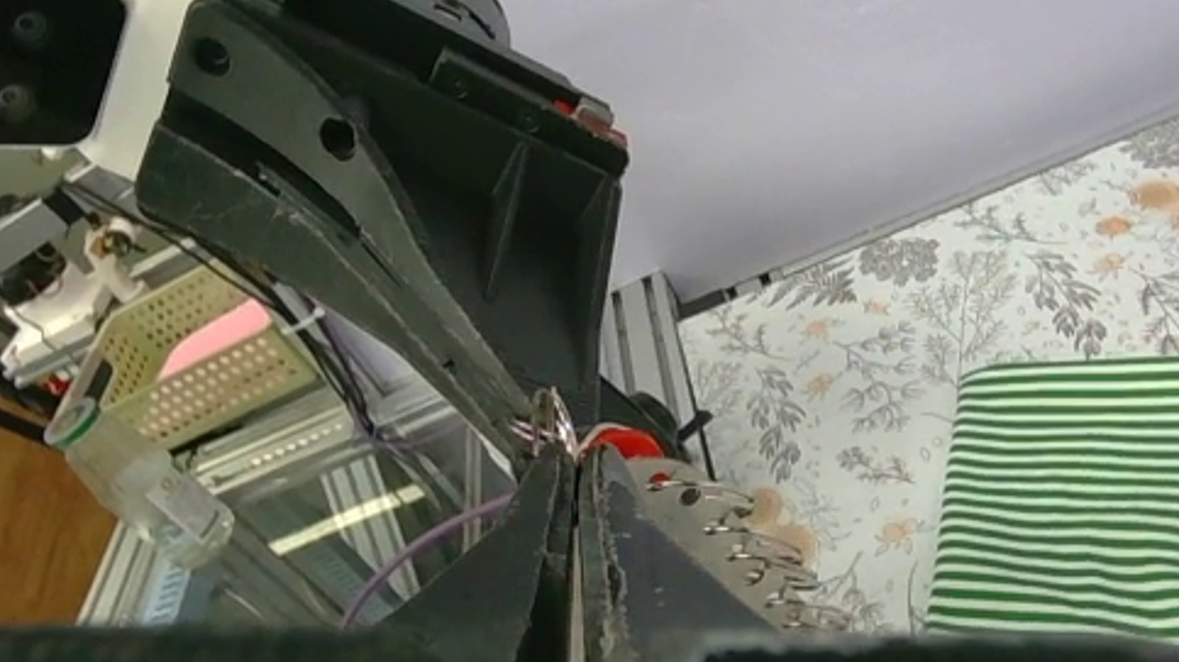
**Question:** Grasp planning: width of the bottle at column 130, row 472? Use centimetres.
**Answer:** 6.2 cm

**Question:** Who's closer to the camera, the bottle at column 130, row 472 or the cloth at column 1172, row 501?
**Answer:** The cloth

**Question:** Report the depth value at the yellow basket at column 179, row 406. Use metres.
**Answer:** 0.978 m

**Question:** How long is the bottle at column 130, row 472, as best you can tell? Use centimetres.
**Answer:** 17.2 cm

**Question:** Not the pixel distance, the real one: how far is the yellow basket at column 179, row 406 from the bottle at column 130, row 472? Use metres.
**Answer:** 0.215 m

